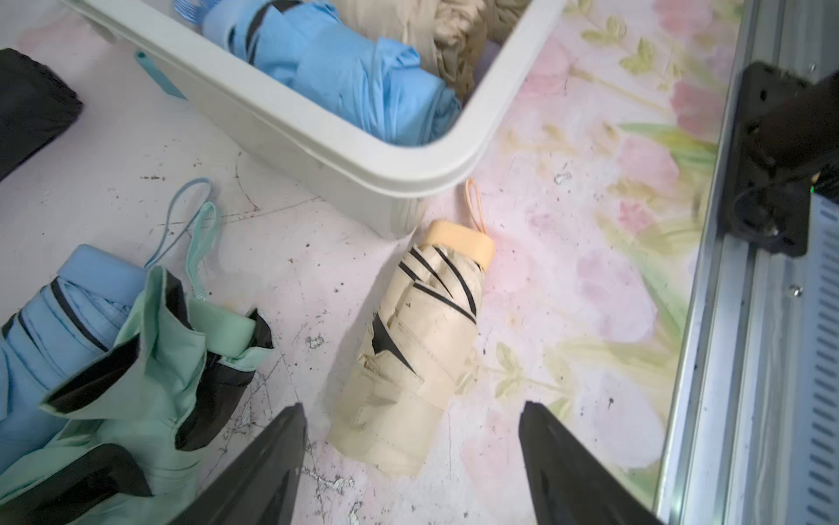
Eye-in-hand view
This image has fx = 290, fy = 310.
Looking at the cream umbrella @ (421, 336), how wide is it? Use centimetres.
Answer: 6.8 cm
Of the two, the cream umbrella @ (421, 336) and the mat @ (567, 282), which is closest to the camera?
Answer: the cream umbrella
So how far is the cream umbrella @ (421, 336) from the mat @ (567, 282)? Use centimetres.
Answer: 14.1 cm
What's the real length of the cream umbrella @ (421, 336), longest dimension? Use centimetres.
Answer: 18.7 cm
